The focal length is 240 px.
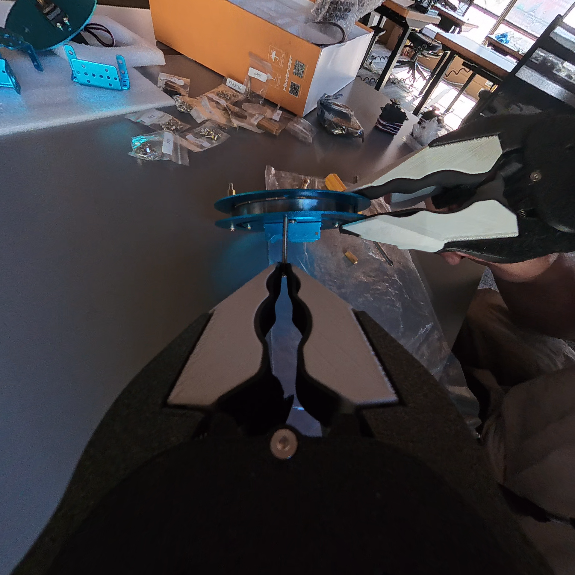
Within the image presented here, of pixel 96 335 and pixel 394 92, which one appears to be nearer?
pixel 96 335

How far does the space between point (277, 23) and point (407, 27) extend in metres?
2.322

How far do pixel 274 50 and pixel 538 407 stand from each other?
0.586 meters

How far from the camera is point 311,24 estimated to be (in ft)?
1.472

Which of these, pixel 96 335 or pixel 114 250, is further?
pixel 114 250

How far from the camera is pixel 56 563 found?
38mm

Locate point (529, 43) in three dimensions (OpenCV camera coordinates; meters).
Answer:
(3.809, -3.842, 3.795)

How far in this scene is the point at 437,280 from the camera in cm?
28.5

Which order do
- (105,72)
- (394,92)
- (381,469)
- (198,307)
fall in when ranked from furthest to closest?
(394,92)
(105,72)
(198,307)
(381,469)

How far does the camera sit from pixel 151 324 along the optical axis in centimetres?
17.4

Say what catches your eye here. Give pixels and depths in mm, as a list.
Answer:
- thin metal rod (284, 239): 148 mm

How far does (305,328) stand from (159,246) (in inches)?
6.62

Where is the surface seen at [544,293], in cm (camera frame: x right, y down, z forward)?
(28.7, 0.7, 26.9)

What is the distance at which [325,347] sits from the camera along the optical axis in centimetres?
7.9

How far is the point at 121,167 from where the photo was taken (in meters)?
0.242

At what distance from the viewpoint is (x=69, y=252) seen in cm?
18.4

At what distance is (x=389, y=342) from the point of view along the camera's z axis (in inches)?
3.22

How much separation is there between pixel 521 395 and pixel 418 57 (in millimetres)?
5155
